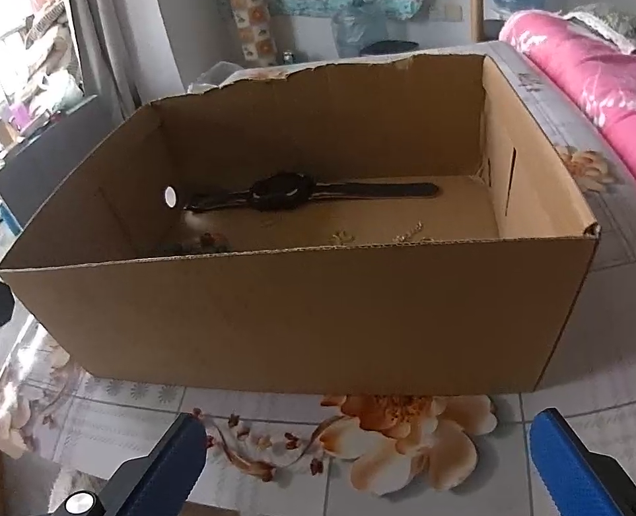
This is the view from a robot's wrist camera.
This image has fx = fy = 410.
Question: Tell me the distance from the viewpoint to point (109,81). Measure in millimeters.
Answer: 1669 millimeters

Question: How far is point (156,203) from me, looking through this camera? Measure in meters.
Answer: 0.361 meters

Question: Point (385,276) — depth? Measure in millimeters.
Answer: 140 millimeters

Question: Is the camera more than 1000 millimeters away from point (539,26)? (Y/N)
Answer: N

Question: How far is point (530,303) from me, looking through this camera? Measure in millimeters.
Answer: 139 millimeters

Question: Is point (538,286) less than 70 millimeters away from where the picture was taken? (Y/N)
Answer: N

